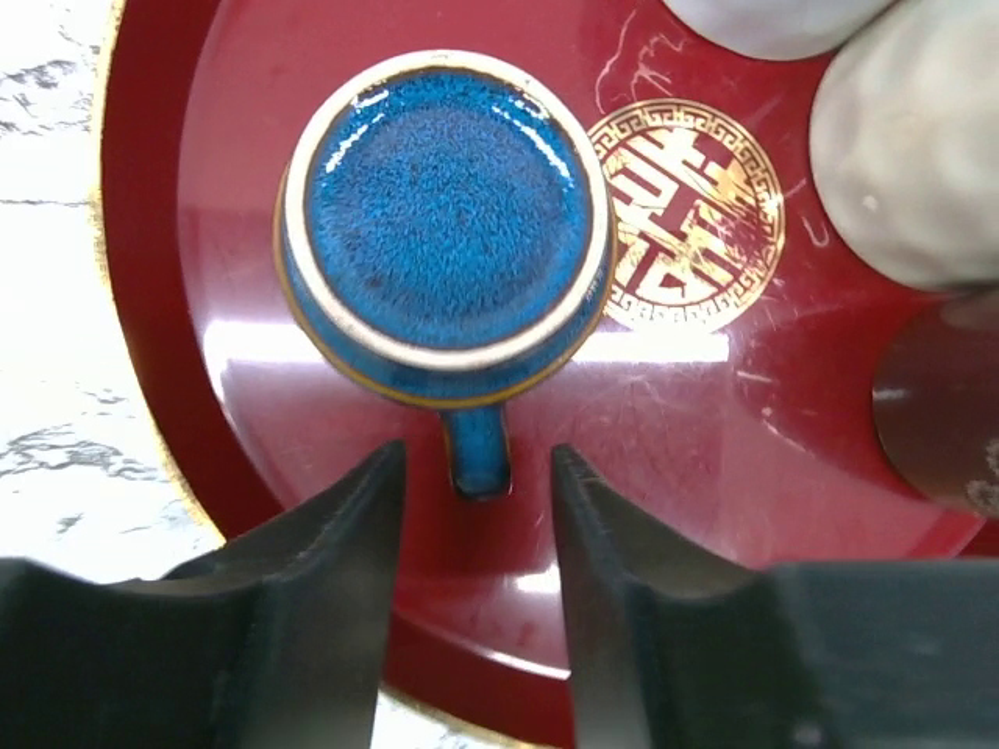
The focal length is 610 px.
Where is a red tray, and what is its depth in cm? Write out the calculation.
Pixel: (715, 397)
Edges: (171, 449), (807, 172)
Size in the image = √((807 - 171)² + (449 - 172)²) = 694 px
True size ≈ 19.5 cm
Depth = focal length · true size / size in the image = 610 · 19.5 / 694 = 17.1 cm
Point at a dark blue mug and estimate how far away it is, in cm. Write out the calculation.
Pixel: (445, 222)
Edges: (320, 106), (570, 356)
Size in the image = √((570 - 320)² + (356 - 106)²) = 354 px
True size ≈ 5.6 cm
Depth = focal length · true size / size in the image = 610 · 5.6 / 354 = 9.6 cm
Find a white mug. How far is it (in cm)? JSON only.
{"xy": [903, 147], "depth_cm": 15.1}
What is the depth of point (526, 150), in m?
0.096
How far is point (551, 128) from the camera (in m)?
0.096
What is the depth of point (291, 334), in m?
0.170
